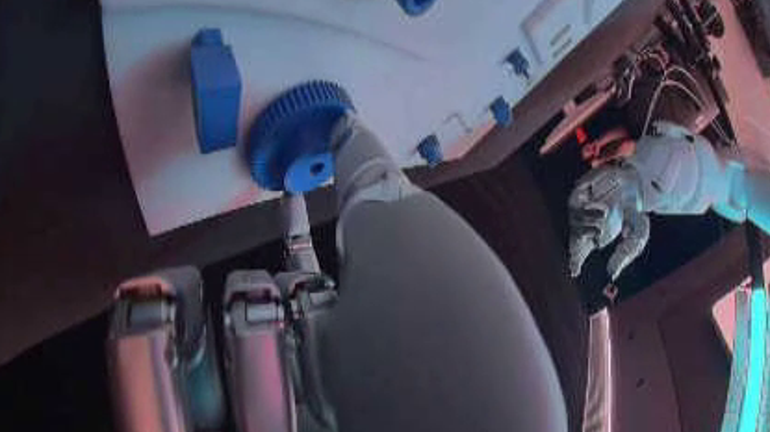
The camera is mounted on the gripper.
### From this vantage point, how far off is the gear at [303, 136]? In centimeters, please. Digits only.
10.9

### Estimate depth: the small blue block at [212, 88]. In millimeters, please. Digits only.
51

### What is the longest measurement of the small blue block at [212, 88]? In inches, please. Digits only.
1.2

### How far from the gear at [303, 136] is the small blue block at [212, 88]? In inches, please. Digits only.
2.3

